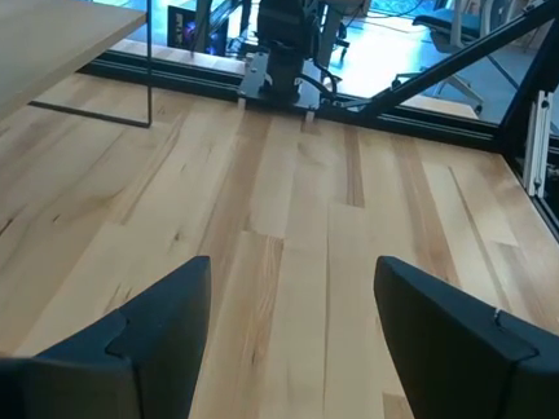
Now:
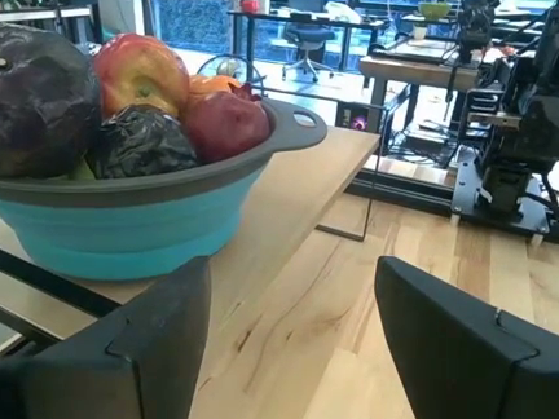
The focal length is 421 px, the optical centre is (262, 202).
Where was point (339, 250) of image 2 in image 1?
[122, 137]
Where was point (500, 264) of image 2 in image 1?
[275, 139]
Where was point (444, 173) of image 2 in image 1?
[242, 64]
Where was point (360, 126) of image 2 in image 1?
[192, 31]
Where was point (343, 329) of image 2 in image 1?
[115, 205]
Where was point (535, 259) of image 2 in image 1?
[306, 133]
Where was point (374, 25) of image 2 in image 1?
out of view
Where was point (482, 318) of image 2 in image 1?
on the gripper
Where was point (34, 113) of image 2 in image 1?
out of view
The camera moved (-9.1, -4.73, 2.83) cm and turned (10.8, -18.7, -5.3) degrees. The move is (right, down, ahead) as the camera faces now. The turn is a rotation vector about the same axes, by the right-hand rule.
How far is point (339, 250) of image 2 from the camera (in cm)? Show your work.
Match in image 1: (122, 137)
Lens distortion: small
With the camera's turn undone = (122, 137) rotated by (-10.8, 18.7, 5.3) degrees = (268, 213)
Parallax in x = 268 − 339 = -71 px
Pixels from centre = 268 − 262 = 6 px
Depth = (focal length × move right − pixels from centre × move ahead) ÷ parallax = (421 × (-9.1) − 6 × 2.83) ÷ (-71) = (-3831.1 − 16.98) ÷ (-71) = -3848.08 ÷ (-71) = 54.2 cm
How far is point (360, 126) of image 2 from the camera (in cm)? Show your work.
Match in image 1: (192, 31)
Lens distortion: small
With the camera's turn undone = (192, 31) rotated by (-10.8, 18.7, 5.3) degrees = (343, 119)
Parallax in x = 343 − 360 = -17 px
Pixels from centre = 343 − 262 = 81 px
Depth = (focal length × move right − pixels from centre × move ahead) ÷ parallax = (421 × (-9.1) − 81 × 2.83) ÷ (-17) = (-3831.1 − 229.23) ÷ (-17) = -4060.33 ÷ (-17) = 238.8 cm
